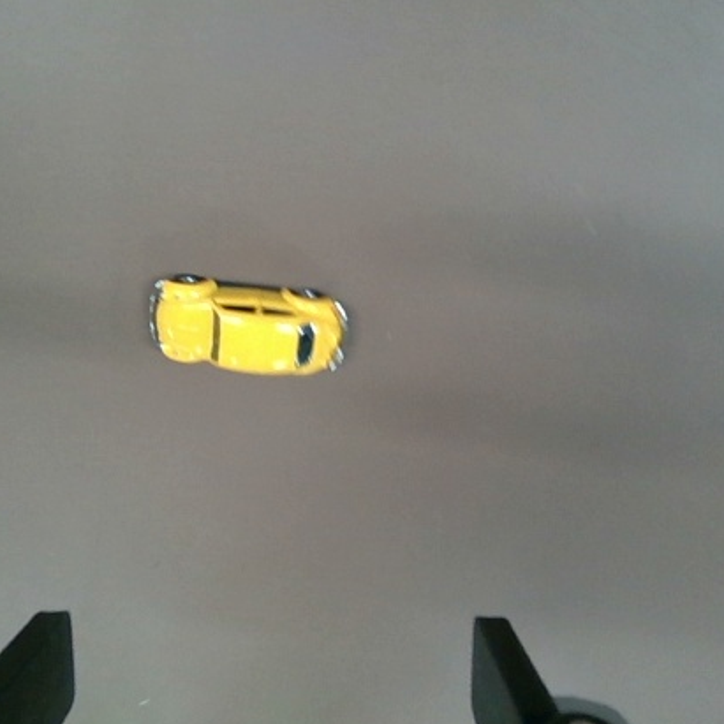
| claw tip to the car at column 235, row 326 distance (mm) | 220 |
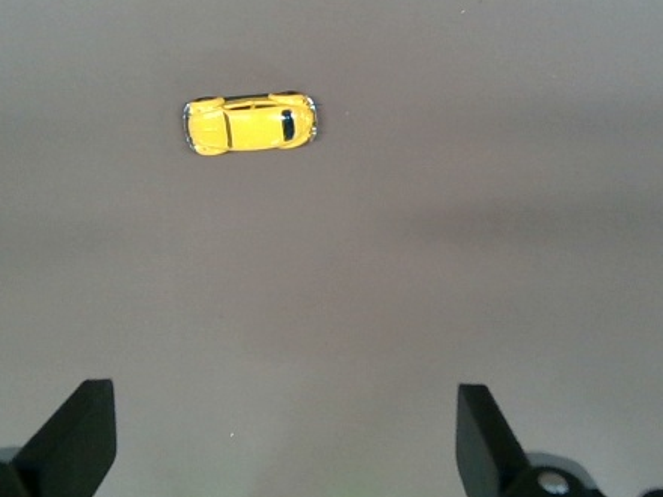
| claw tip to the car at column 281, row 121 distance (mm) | 327 |
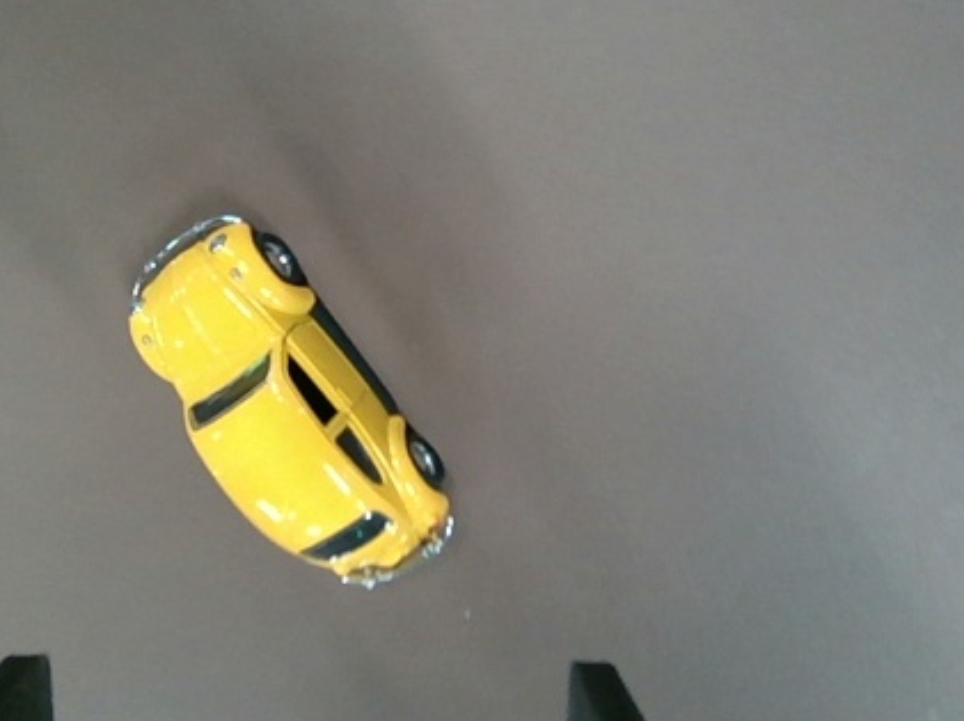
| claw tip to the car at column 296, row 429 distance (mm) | 68 |
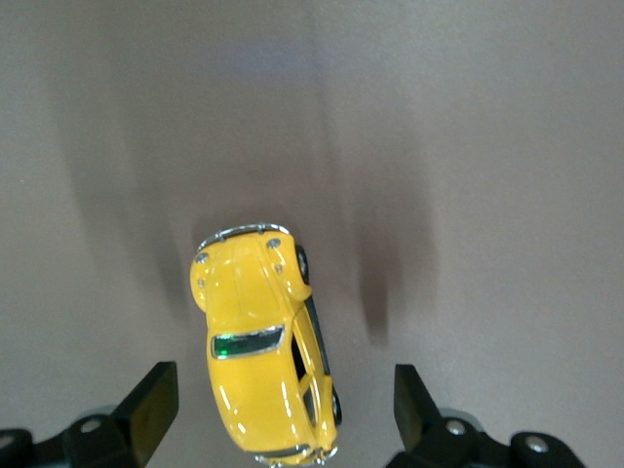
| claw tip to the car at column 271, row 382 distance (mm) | 31 |
